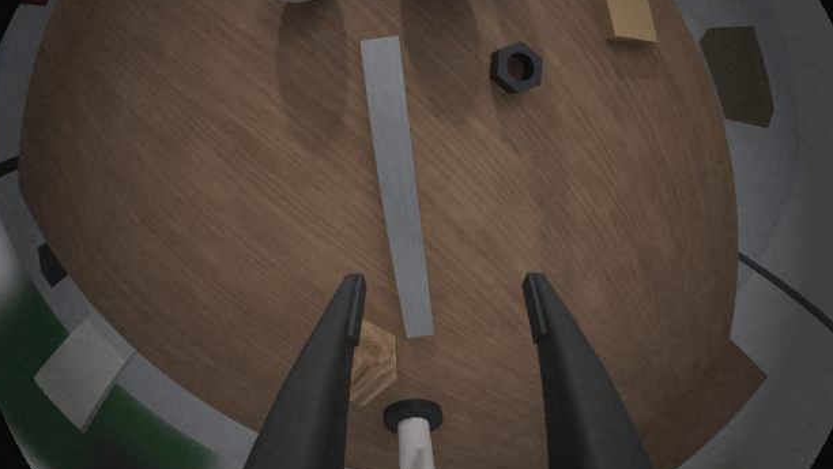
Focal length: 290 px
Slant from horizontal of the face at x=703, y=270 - 0°
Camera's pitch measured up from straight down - 24°
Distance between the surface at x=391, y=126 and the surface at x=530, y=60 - 4.9 in
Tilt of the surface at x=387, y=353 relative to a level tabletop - 90°
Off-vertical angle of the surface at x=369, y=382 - 90°
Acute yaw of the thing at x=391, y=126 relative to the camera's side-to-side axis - 83°
